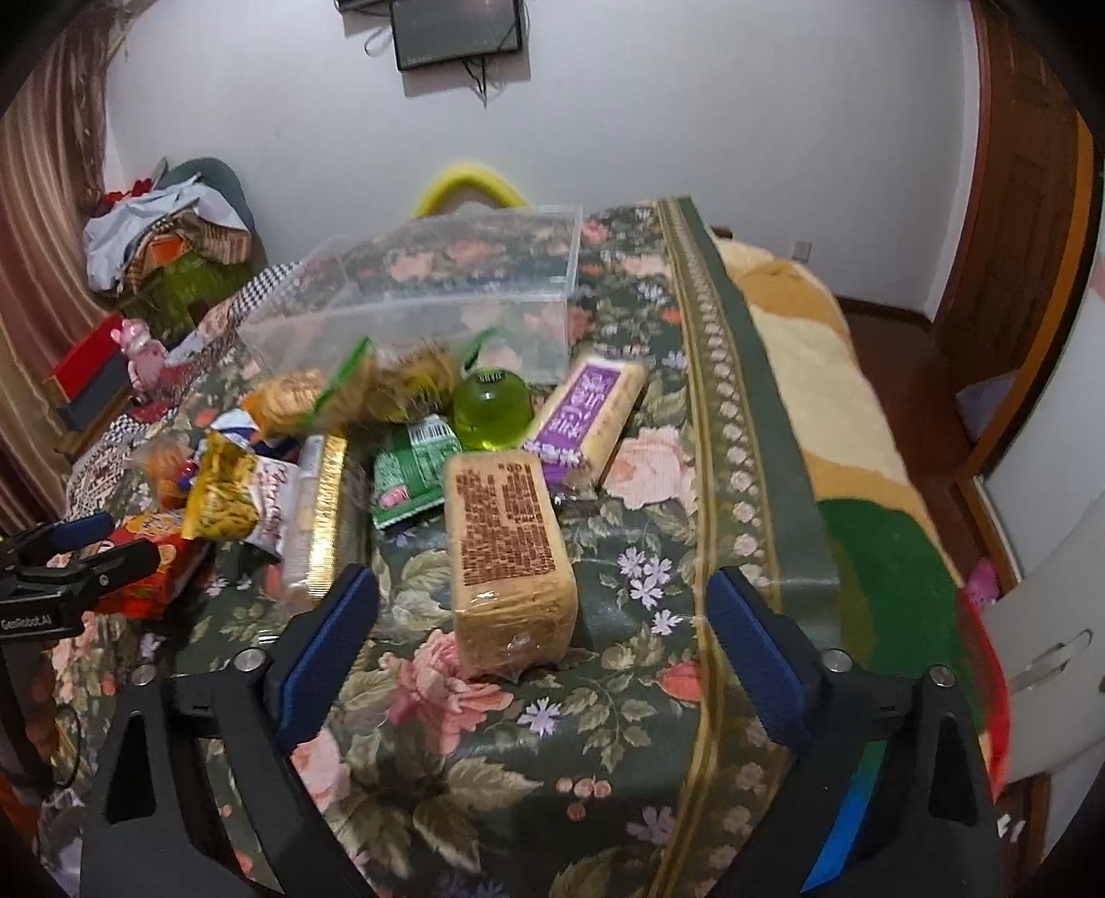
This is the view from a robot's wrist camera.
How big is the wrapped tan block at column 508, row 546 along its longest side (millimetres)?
The actual length of the wrapped tan block at column 508, row 546 is close to 99mm.
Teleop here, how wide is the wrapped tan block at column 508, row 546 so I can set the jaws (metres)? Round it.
The wrapped tan block at column 508, row 546 is roughly 0.04m across.
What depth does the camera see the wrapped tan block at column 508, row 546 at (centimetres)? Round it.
In camera coordinates, the wrapped tan block at column 508, row 546 has a depth of 16cm.
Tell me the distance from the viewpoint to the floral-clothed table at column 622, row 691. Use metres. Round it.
The camera is separated from the floral-clothed table at column 622, row 691 by 0.16m.
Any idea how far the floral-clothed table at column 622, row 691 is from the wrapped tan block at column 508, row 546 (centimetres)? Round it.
The direct distance between the floral-clothed table at column 622, row 691 and the wrapped tan block at column 508, row 546 works out to 8cm.
